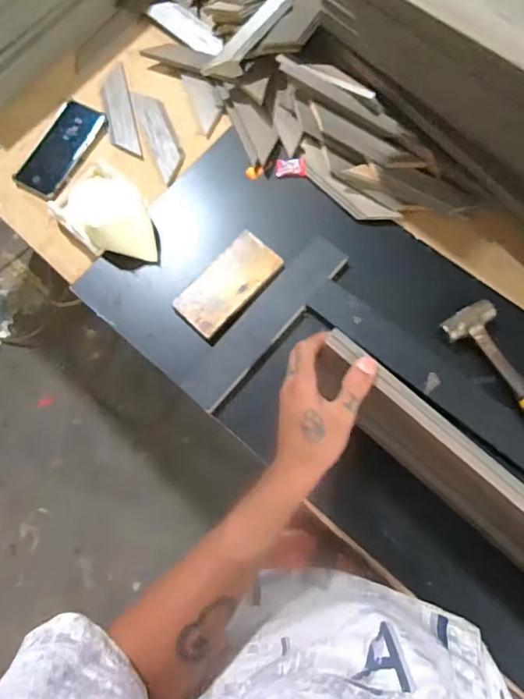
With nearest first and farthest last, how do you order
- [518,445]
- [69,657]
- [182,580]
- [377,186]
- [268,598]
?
1. [69,657]
2. [182,580]
3. [268,598]
4. [518,445]
5. [377,186]

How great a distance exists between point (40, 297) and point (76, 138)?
3.099 ft

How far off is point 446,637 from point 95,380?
4.470ft

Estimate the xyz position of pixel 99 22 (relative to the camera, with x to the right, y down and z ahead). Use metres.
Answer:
(-0.270, -0.543, 0.807)

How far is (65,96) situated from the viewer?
81.5 centimetres

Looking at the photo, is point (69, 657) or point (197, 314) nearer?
point (69, 657)

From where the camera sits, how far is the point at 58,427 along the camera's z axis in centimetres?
153.0

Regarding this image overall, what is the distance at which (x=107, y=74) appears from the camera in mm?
808

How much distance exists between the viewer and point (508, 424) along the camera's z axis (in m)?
0.604

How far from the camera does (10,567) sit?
1.372 metres

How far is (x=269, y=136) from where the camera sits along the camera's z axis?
742mm

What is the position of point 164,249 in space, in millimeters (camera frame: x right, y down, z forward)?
(-144, -147, 715)

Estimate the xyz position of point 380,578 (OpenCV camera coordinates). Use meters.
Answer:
(0.142, 0.276, 0.586)

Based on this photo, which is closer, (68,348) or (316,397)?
(316,397)

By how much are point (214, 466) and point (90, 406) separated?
44.6cm

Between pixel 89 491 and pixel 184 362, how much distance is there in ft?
3.239

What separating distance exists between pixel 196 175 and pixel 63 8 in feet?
1.137

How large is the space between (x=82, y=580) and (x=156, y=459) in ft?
1.265

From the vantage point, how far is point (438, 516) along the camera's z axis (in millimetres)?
606

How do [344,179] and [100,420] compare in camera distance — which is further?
[100,420]

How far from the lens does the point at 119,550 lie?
56.07 inches

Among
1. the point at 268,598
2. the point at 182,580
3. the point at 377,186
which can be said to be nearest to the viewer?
the point at 182,580

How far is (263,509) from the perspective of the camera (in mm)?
430
